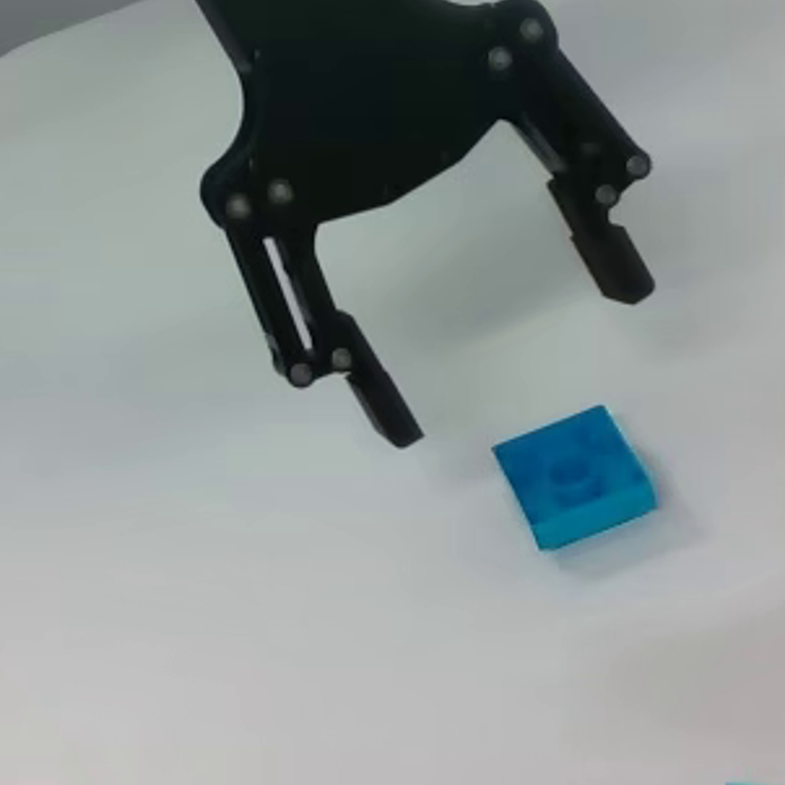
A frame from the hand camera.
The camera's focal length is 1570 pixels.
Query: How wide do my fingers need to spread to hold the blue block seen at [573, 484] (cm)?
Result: about 3.1 centimetres
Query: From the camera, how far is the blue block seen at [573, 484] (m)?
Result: about 0.390 metres
